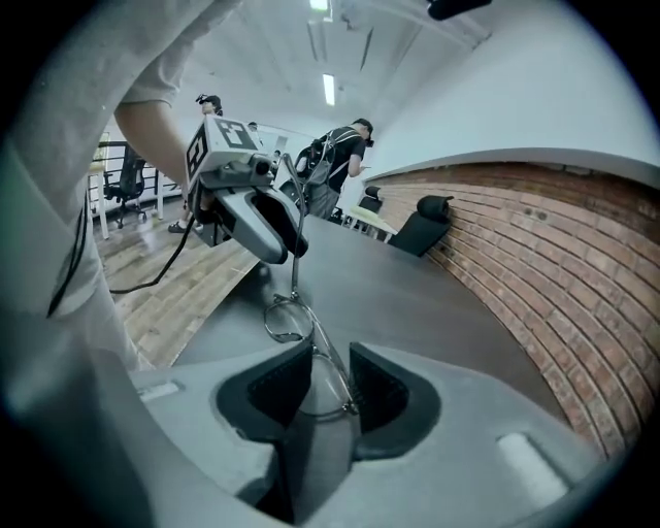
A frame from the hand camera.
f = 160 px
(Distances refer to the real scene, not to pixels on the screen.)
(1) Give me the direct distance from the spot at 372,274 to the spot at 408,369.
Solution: The Euclidean distance from the spot at 372,274 to the spot at 408,369 measures 30 cm.
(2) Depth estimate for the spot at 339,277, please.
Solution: The estimated depth of the spot at 339,277 from the camera is 29 cm.
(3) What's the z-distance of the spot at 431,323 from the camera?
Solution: The camera is separated from the spot at 431,323 by 26 cm.
